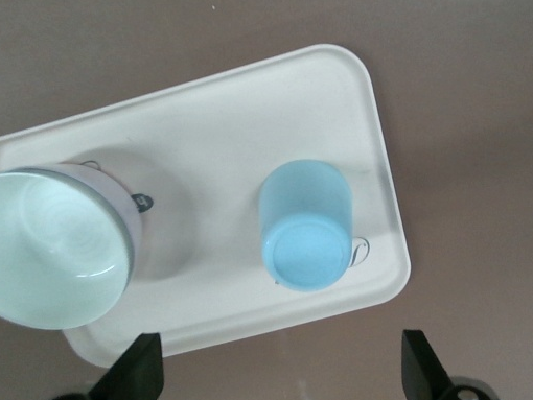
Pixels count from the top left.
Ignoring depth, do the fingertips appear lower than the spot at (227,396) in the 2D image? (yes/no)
No.
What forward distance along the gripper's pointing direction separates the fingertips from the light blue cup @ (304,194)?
Still 109 millimetres.
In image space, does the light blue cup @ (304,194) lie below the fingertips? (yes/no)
No.
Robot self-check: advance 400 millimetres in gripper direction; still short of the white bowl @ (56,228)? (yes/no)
no
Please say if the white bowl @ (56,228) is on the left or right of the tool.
The white bowl @ (56,228)? left.
